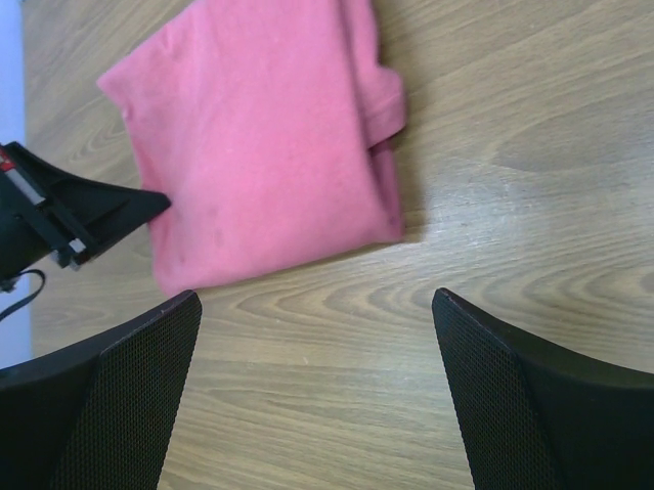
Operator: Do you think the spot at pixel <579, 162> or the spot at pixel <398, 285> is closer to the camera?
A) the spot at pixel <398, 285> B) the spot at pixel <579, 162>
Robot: B
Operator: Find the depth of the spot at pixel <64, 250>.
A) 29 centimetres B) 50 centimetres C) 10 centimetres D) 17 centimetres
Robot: A
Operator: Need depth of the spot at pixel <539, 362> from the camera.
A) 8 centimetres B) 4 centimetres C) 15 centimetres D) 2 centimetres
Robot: A
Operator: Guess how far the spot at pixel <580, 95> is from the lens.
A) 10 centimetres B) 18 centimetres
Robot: B
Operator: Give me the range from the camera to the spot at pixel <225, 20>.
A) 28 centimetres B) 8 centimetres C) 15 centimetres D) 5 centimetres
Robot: A
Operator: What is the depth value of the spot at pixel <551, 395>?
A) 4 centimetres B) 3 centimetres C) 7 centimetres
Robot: C
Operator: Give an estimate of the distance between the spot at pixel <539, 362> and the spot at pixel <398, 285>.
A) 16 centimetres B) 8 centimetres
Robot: A
